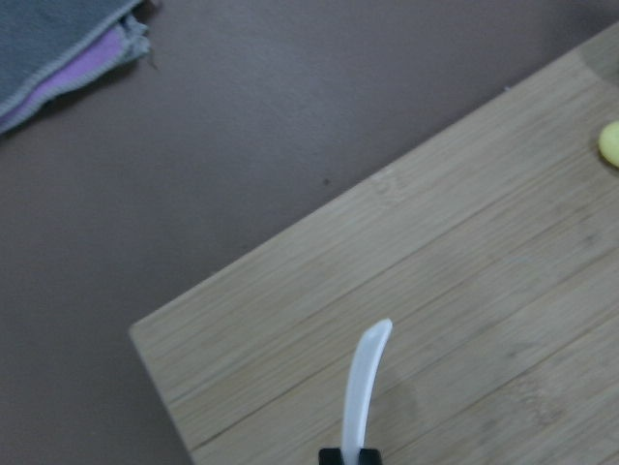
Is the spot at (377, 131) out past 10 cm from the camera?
Yes
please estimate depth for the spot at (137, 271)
23.7 cm
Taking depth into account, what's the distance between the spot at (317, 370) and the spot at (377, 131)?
12.7 cm
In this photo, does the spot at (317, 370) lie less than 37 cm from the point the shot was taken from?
Yes
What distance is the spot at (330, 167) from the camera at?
23.9 cm
